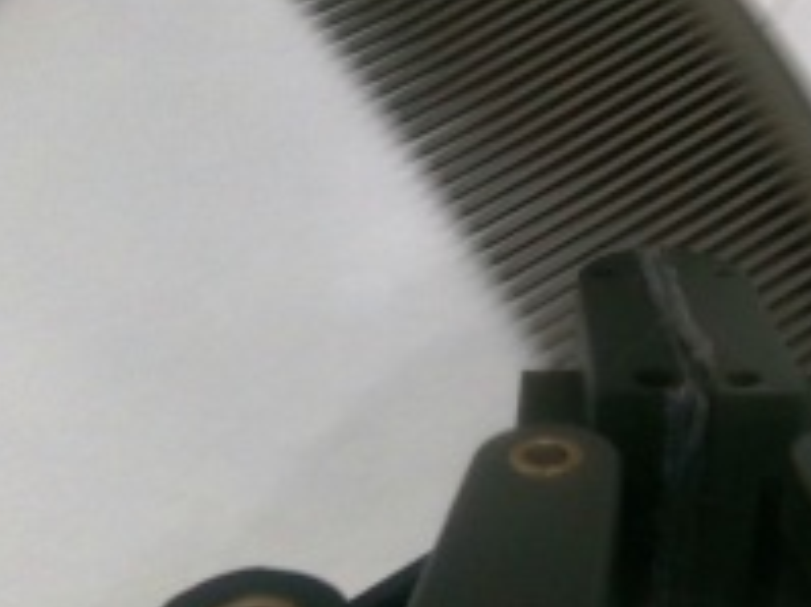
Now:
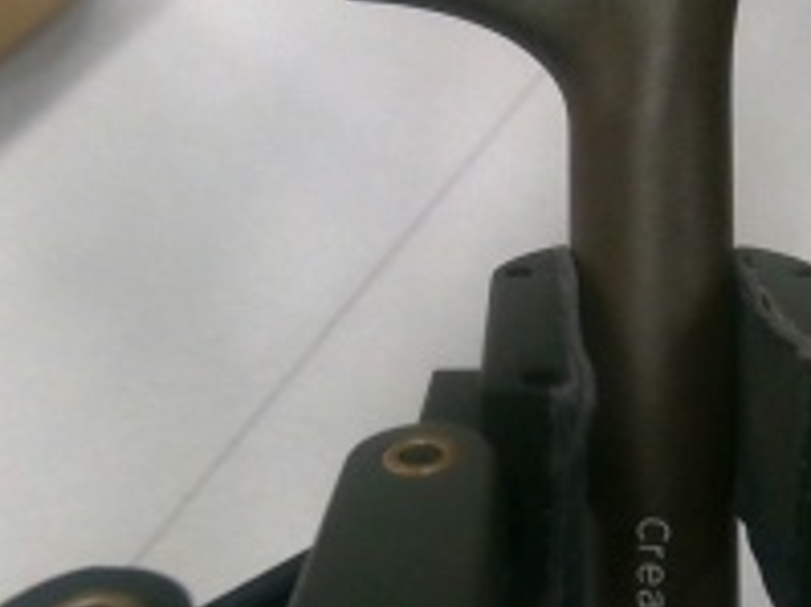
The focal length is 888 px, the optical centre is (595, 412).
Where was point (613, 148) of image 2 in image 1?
moved
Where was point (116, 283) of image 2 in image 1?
[165, 330]
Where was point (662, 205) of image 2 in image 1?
moved
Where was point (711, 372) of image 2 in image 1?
moved
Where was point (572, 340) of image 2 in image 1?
on the gripper
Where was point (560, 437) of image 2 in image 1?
on the gripper
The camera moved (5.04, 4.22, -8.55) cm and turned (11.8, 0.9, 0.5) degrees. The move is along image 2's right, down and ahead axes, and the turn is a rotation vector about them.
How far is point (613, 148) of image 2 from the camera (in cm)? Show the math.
In image 1: it moved, so can't triangulate
Depth ≈ 9.1 cm
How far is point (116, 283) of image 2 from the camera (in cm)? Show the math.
In image 1: (165, 330)
Lens distortion: small
Corrected for the turn = (165, 330) rotated by (-11.8, -0.9, -0.5) degrees = (147, 518)
Shift in y = 518 - 283 = 235 px
Pixels from centre = 518 - 412 = 106 px
Depth = (focal length · move down - pixels from centre · move ahead) / shift = (888 · 4.22 - 106 · (-8.55)) / 235 = (3747.36 - (-906.3)) / 235 = 4653.66 / 235 = 19.8 cm
